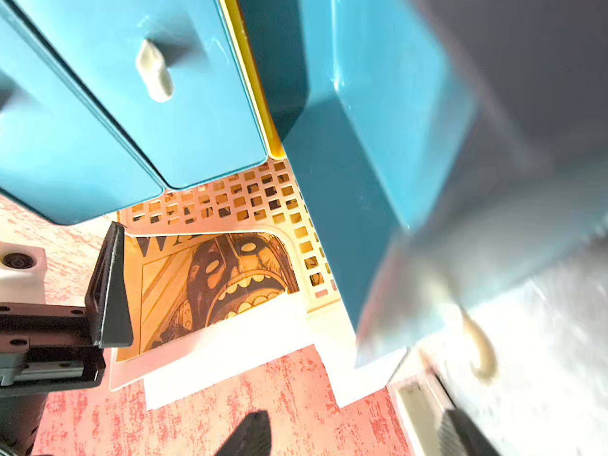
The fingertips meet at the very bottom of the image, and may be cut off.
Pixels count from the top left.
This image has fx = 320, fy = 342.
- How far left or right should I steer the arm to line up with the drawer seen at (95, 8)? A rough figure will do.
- left by 4 inches
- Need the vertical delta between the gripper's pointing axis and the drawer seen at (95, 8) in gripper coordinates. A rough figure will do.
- up by 4 inches
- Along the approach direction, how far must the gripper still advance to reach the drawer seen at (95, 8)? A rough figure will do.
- 4 inches
